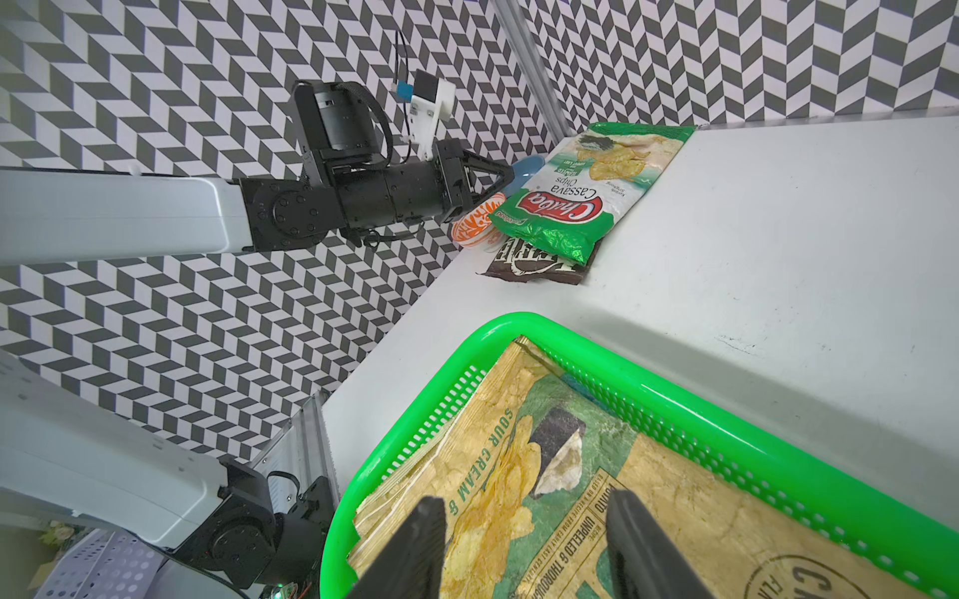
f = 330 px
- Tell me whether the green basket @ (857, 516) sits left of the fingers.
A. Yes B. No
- B
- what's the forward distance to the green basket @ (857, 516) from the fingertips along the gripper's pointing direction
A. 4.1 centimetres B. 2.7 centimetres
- B
